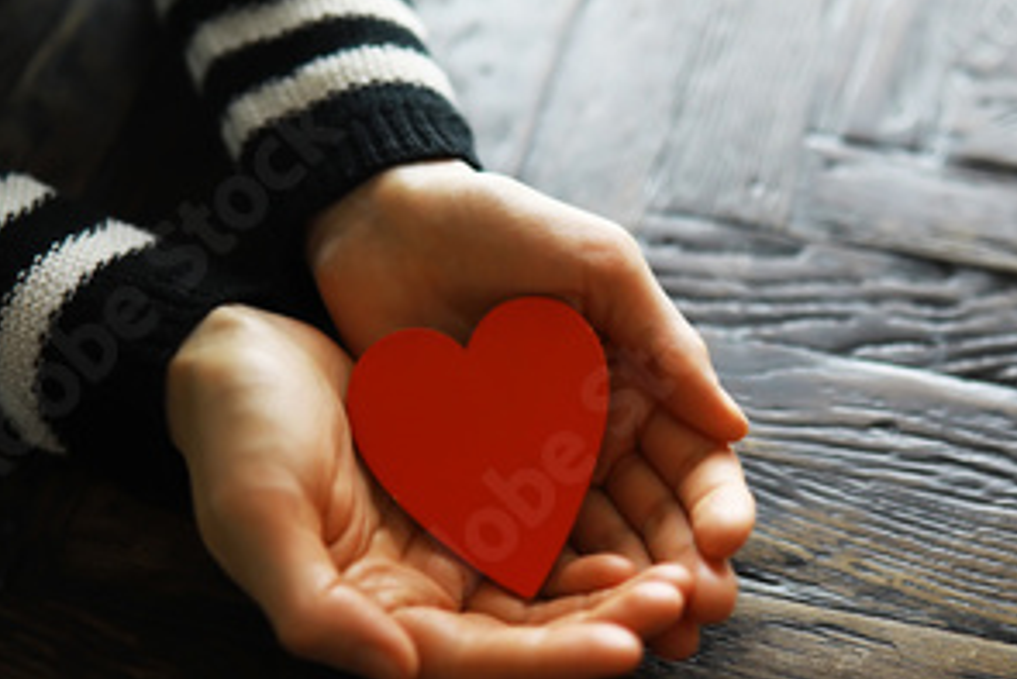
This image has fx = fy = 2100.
Input: How wide should I open the fingers to get around the red heart? Tell me briefly.
Output: 7.3 centimetres or so.
Input: Work out how far the red heart is from the camera's viewpoint. Tell me briefly.
Output: About 56.7 centimetres.
